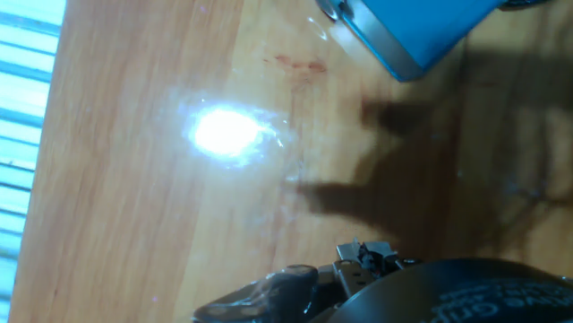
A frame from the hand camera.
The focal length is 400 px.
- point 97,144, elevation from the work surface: 0.000 meters.
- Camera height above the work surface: 0.400 meters.
